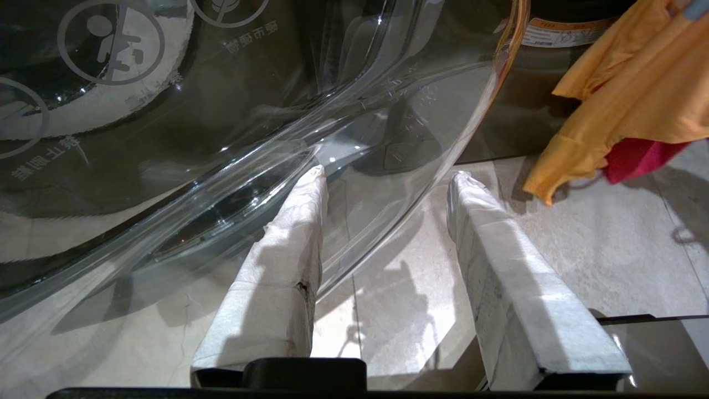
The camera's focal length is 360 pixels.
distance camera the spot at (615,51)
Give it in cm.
50.3 centimeters
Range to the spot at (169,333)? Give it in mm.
687 millimeters
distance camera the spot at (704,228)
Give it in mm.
742 millimeters
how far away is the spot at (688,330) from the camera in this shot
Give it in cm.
44.2 centimeters
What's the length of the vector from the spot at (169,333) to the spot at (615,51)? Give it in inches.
34.7 inches
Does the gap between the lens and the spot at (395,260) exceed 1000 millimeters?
No
